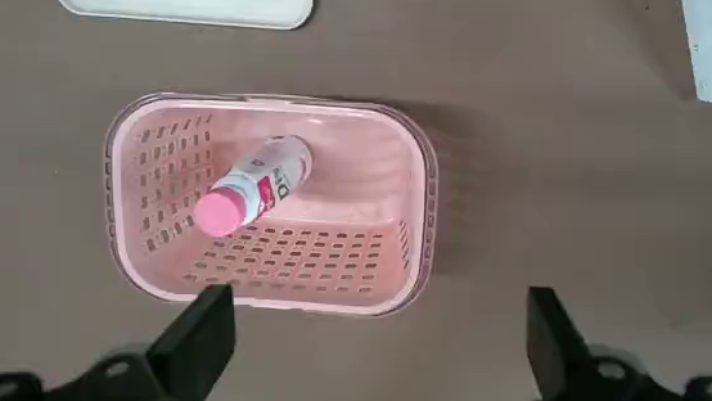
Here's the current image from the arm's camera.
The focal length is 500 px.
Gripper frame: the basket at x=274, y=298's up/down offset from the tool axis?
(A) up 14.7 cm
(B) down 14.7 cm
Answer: B
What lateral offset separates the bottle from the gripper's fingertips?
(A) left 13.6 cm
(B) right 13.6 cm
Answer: A
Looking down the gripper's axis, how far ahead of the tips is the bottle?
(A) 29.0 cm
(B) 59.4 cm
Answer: A
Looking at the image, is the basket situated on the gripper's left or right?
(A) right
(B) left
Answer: B
